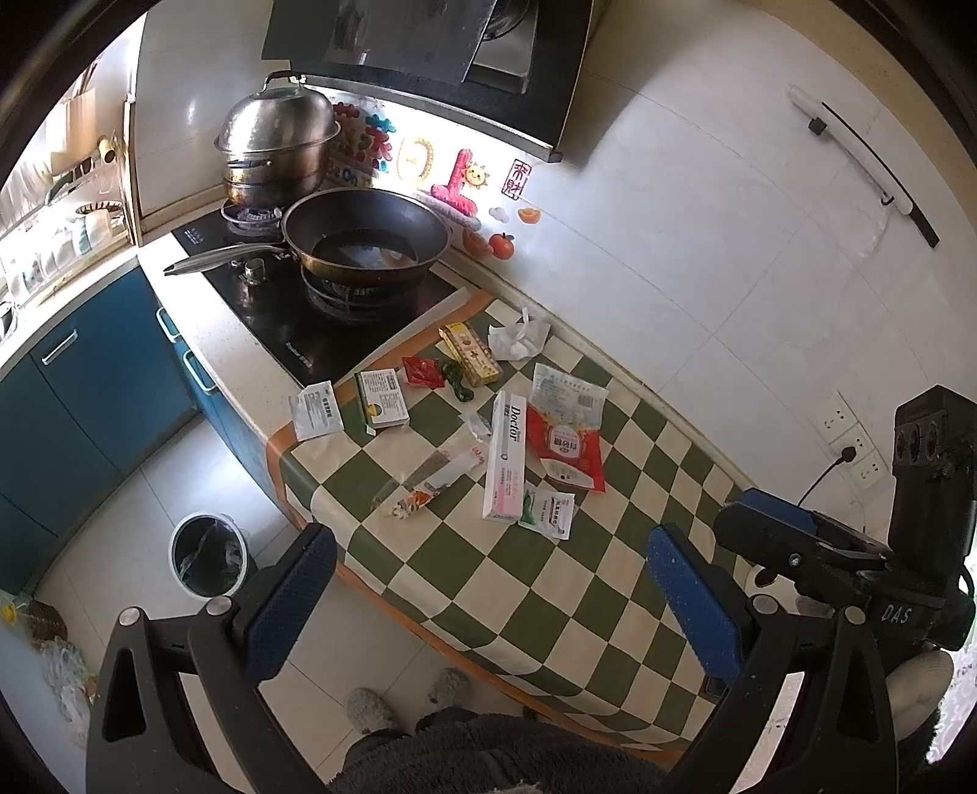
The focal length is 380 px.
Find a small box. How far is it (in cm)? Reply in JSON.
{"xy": [383, 399], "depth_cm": 55.1}
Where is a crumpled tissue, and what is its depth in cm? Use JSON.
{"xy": [516, 339], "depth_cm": 71.1}
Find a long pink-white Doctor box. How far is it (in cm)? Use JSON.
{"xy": [505, 465], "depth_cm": 54.4}
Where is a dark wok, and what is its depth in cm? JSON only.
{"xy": [367, 236], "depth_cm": 68.6}
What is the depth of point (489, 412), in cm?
62.7
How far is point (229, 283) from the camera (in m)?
0.589
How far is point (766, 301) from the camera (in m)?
0.502
